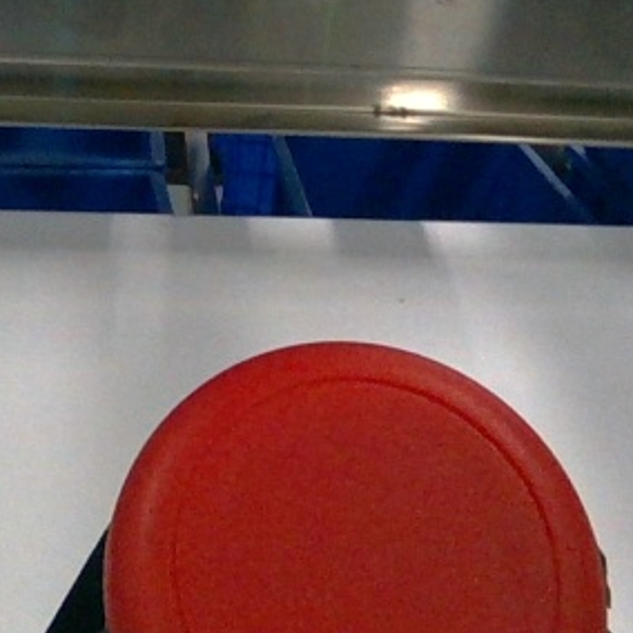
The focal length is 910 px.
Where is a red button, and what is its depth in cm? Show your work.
Location: (357, 580)
Edge pixels: (105, 587), (607, 587)
Size in the image = 607 - 105 = 502 px
Actual size ~ 3.7 cm
Depth = focal length * actual size / size in the image = 910 * 3.7 / 502 = 6.7 cm
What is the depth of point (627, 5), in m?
0.384
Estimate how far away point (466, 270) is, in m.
0.497
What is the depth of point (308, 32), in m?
0.372
